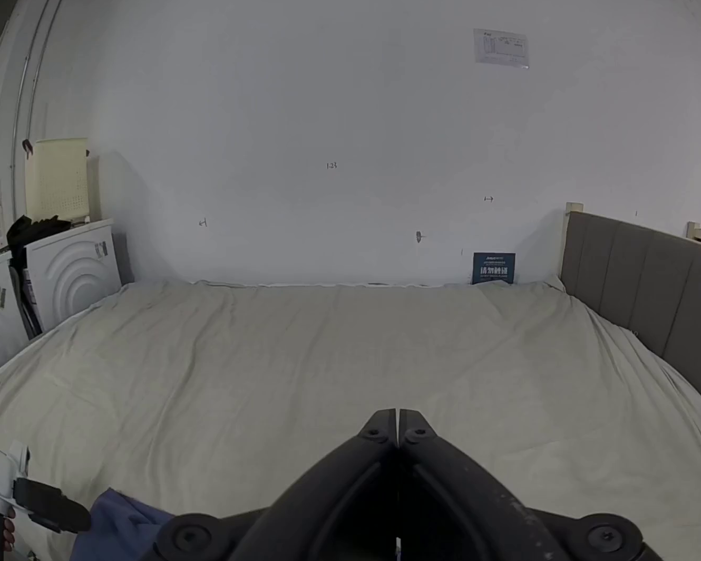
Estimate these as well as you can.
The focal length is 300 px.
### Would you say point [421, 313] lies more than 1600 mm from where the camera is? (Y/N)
N.

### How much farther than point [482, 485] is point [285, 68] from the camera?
About 979 mm.

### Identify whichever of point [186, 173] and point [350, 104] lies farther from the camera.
Point [186, 173].

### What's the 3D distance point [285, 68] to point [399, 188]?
About 710 mm.

